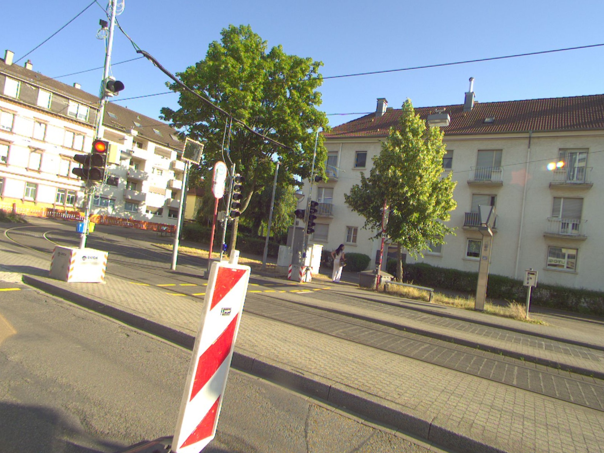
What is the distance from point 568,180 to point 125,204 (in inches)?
1947

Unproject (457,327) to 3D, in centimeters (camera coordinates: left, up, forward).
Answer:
(-411, -257, 963)

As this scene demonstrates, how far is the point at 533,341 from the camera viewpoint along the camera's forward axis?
30.4ft

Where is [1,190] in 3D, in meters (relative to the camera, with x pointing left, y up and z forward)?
(31.56, 3.64, 40.52)

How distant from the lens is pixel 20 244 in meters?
14.4

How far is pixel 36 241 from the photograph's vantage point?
16.6 meters

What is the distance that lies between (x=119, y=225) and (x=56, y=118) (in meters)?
13.5

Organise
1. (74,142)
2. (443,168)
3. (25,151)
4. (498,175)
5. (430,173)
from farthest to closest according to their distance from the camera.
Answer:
(74,142), (25,151), (498,175), (443,168), (430,173)

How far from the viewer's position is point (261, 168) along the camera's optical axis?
63.1 feet

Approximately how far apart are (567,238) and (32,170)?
165 feet

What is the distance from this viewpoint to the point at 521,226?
22.8m

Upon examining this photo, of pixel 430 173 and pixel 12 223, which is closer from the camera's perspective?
pixel 430 173

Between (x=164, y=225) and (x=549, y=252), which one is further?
(x=164, y=225)

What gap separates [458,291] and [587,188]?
9.48m

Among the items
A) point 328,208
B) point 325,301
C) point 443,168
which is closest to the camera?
point 325,301

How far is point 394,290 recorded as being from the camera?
14.7m

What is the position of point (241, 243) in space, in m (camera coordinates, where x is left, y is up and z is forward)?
(4.79, -1.29, 29.56)

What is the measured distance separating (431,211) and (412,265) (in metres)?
8.61

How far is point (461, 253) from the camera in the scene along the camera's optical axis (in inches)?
967

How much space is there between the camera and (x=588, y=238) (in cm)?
2098

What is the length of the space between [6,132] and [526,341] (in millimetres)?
49533

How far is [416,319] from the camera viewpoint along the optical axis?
10.1 m

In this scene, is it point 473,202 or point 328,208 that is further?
point 328,208
